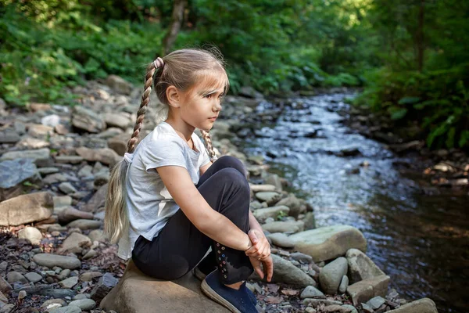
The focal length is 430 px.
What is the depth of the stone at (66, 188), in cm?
381.1
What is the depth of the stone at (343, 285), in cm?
270.7
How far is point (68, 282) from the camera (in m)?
2.387
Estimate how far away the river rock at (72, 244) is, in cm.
283.2
